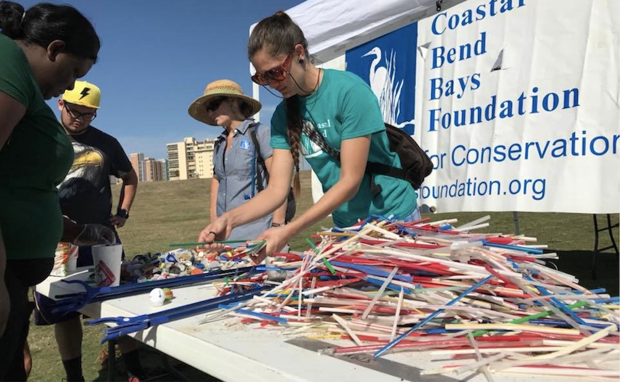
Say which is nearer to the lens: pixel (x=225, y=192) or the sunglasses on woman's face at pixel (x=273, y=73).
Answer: sunglasses on woman's face at pixel (x=273, y=73)
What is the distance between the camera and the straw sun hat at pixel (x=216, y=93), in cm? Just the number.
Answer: 281.8
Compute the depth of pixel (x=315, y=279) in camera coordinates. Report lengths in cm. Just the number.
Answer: 141.1
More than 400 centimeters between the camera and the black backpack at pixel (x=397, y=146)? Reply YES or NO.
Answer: NO
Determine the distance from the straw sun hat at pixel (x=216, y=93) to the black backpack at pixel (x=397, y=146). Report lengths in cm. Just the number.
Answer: 119.3
